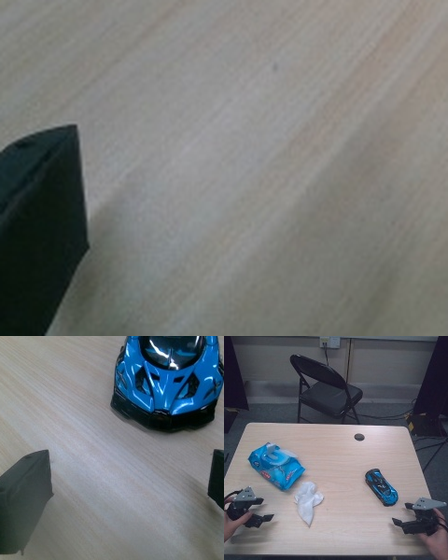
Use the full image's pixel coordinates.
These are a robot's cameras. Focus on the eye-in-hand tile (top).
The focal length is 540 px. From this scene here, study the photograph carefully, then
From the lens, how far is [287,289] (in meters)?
0.12

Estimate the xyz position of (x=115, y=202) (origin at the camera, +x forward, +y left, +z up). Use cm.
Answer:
(12.2, 2.4, -0.8)

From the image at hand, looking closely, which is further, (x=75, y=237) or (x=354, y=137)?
(x=354, y=137)

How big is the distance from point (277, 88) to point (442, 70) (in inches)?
1.79

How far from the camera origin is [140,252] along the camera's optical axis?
118 millimetres

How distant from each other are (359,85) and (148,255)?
0.223 ft

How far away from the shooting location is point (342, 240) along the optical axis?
4.83 inches

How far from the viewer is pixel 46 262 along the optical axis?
0.08m

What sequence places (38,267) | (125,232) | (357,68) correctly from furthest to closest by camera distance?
(357,68)
(125,232)
(38,267)

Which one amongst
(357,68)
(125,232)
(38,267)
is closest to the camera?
(38,267)

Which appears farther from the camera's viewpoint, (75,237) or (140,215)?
(140,215)

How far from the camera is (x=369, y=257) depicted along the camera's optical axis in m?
0.12

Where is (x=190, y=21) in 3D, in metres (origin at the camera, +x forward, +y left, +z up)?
(0.141, 0.009, 0.039)

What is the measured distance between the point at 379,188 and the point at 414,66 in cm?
3.7

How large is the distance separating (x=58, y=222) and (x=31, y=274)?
0.035 ft

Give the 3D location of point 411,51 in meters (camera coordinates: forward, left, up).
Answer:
(0.143, -0.051, 0.032)

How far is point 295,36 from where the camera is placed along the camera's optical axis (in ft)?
0.47

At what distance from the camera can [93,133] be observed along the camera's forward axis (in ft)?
0.42

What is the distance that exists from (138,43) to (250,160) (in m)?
0.04

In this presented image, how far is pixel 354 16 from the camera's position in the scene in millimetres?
146

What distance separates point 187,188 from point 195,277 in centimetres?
2.0

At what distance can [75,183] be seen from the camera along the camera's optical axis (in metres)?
0.09
